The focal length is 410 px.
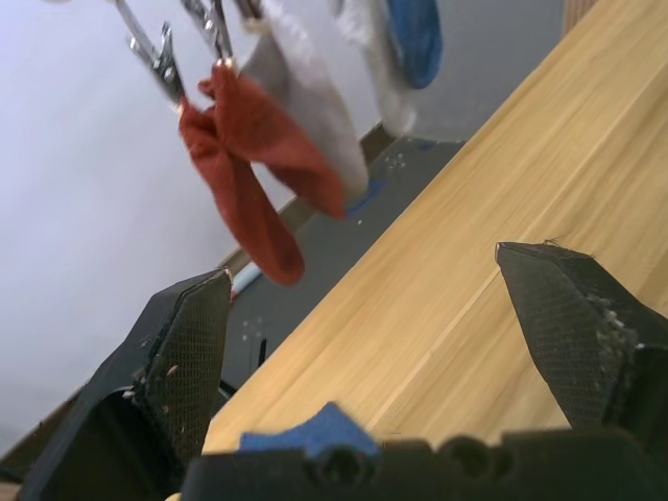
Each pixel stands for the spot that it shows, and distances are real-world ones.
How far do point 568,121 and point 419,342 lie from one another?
0.240 meters

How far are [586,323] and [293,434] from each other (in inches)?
9.58

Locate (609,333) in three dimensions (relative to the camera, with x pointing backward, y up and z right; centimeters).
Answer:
(-6.4, -1.3, 4.3)

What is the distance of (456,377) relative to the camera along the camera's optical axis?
267 mm

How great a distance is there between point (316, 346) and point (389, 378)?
6.1 centimetres

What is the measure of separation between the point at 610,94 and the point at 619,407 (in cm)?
39.4

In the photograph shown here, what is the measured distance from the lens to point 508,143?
0.365m

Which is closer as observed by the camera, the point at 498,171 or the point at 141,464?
the point at 141,464

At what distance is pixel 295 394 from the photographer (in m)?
0.295

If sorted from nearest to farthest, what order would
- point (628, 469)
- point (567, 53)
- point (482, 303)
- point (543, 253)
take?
point (628, 469), point (543, 253), point (482, 303), point (567, 53)

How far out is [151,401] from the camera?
0.206 ft

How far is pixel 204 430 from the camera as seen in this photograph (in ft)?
0.259

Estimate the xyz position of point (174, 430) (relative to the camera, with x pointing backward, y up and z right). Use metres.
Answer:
(-0.068, -0.030, -0.027)

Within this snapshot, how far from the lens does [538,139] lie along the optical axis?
1.174ft

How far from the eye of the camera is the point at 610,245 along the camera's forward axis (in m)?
0.285

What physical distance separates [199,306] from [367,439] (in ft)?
0.698

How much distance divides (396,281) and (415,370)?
7.1 centimetres

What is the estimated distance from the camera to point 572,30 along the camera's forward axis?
0.424m

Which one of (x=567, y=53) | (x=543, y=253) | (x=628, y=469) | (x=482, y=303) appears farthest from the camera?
(x=567, y=53)

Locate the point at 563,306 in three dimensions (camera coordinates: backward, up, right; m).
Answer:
(-0.076, -0.011, 0.043)

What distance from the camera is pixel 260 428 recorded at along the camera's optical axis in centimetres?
28.8

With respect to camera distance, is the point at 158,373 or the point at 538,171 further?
the point at 538,171

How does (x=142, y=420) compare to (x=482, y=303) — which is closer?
(x=142, y=420)
